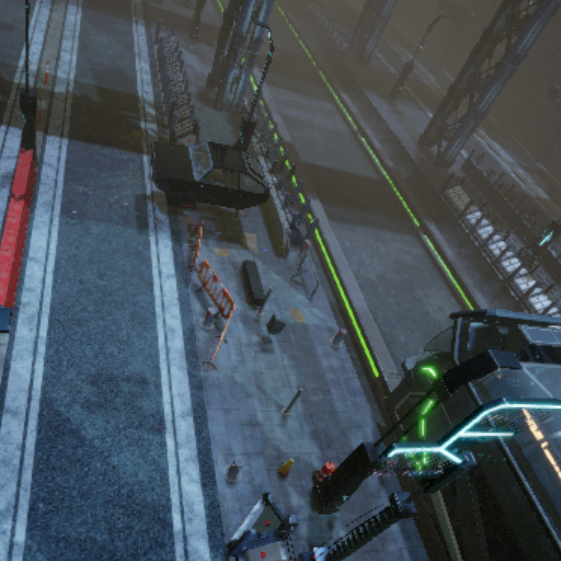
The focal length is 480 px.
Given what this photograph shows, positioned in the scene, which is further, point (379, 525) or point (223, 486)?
point (223, 486)

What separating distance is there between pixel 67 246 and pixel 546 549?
1395cm

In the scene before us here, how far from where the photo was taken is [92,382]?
11.2 meters

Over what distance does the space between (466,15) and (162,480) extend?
52271 mm

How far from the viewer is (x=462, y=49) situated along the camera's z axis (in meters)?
50.3

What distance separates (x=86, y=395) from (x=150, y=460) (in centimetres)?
219

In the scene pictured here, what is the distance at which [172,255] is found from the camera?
15734mm

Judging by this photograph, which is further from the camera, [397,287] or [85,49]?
[85,49]

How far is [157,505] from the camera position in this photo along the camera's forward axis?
9.55 m

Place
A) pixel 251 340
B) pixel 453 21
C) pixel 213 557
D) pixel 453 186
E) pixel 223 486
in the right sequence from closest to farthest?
pixel 213 557 → pixel 223 486 → pixel 251 340 → pixel 453 186 → pixel 453 21

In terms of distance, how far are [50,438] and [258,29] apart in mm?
19936

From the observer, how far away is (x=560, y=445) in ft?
35.1

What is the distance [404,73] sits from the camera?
119 feet

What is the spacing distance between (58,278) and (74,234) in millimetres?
2056

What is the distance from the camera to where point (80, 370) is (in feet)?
37.1

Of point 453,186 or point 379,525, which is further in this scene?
point 453,186

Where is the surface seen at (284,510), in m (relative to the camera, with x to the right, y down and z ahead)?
(0.08, 5.31, 10.55)

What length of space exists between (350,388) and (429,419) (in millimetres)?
2564

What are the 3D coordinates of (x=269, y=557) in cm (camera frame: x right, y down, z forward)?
(-23, 556, 907)

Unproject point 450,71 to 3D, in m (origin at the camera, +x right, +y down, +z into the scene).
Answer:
(16.39, -19.98, 51.33)

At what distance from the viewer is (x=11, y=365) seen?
35.2 feet

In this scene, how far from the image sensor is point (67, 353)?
37.7ft

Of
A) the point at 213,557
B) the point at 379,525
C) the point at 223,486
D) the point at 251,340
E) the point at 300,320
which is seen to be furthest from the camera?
the point at 300,320
